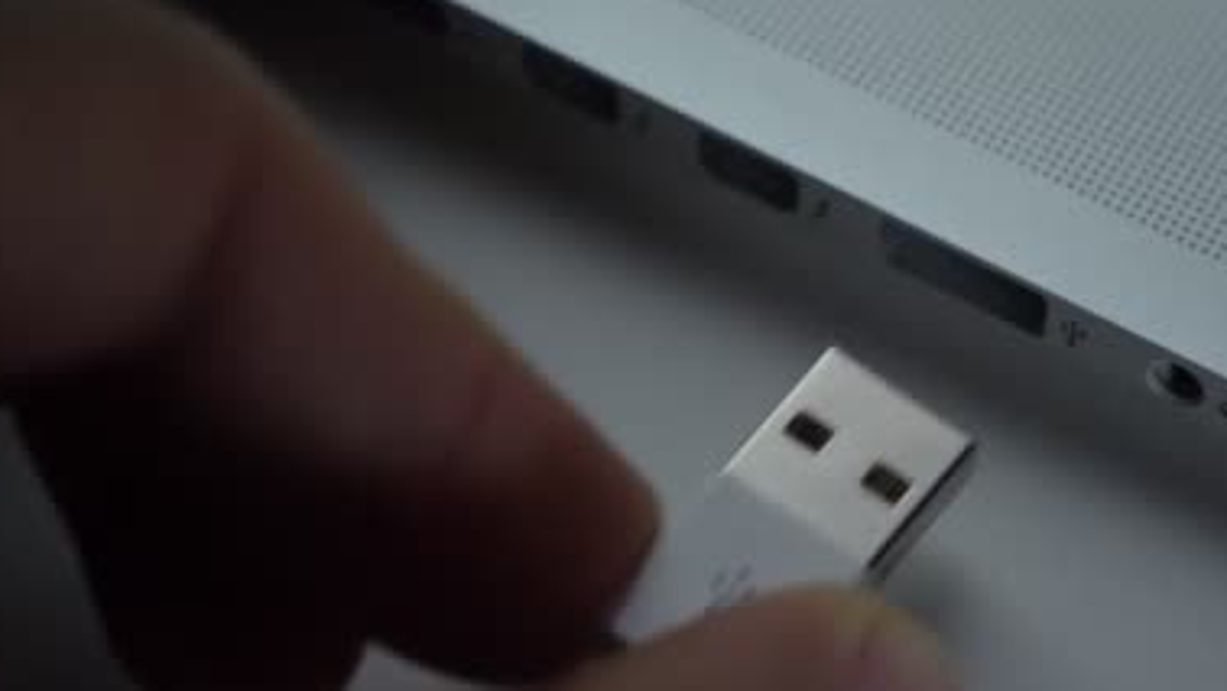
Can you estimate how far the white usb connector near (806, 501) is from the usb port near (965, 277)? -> About 0.021 m.
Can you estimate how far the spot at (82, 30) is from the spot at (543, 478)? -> About 0.045 m.
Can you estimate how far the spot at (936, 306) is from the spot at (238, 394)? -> About 0.058 m.
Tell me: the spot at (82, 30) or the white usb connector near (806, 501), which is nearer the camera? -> The spot at (82, 30) is nearer.
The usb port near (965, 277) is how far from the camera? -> Roughly 0.219 m from the viewpoint.
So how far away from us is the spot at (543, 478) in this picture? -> The camera is 0.196 m from the spot at (543, 478).
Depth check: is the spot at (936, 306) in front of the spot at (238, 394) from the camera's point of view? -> no
